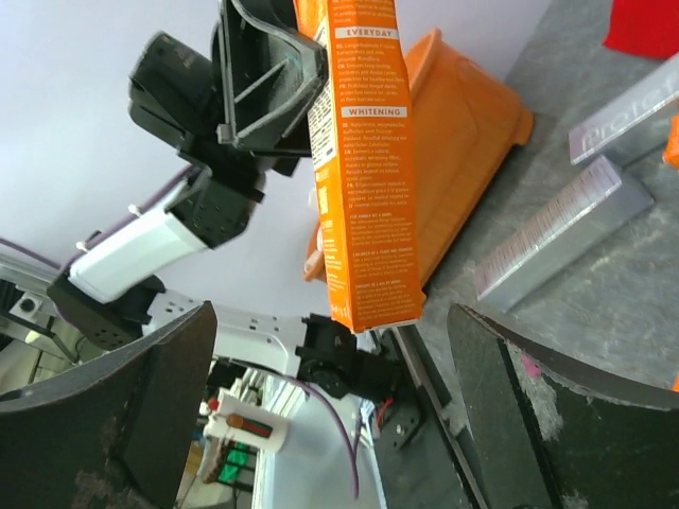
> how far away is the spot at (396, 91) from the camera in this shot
6.4 in
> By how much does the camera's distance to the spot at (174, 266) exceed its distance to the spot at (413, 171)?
26.2 in
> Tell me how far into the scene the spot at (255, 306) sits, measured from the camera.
34.5 in
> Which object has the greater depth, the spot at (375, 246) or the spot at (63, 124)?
the spot at (63, 124)
